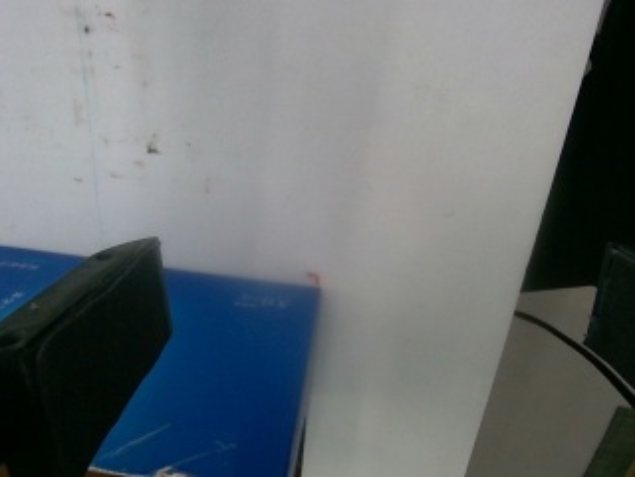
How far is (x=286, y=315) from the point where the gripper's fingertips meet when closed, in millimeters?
168

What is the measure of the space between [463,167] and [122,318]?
0.238m

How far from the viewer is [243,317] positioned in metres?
0.267

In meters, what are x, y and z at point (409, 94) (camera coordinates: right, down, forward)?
(0.055, -0.086, 0.256)

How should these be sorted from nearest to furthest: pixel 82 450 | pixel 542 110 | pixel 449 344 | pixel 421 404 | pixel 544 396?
1. pixel 82 450
2. pixel 542 110
3. pixel 449 344
4. pixel 421 404
5. pixel 544 396

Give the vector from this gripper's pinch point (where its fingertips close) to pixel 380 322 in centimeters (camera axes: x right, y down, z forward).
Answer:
(3.2, 5.4, 20.1)

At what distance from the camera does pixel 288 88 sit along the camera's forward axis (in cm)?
26.1

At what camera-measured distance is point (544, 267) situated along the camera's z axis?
1.359 feet

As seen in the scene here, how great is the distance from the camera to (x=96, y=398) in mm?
70

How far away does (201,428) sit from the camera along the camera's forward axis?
0.634 ft

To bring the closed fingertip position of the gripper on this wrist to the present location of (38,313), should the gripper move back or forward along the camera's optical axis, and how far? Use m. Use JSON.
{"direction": "back", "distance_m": 0.049}

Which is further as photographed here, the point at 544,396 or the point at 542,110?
the point at 544,396

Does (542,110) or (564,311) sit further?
(564,311)

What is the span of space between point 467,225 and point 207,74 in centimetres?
19.0

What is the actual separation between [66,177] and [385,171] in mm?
213

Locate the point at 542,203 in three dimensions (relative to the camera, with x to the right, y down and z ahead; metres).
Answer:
(0.146, -0.023, 0.273)

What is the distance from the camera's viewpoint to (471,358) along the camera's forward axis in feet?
1.046

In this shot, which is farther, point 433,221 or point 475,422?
point 475,422

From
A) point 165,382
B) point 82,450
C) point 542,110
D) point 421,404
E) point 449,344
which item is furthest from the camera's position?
point 421,404

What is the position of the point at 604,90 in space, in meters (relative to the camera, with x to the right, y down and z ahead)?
(0.251, -0.129, 0.363)

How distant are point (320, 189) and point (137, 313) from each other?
209 mm

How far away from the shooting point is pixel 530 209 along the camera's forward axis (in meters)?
0.275

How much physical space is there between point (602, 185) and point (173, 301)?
1.206 ft

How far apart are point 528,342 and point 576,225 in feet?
2.607

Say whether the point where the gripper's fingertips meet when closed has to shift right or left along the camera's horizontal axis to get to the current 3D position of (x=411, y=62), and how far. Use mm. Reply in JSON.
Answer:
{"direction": "right", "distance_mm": 41}

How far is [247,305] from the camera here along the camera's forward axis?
27.9 cm

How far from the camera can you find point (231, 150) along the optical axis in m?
0.278
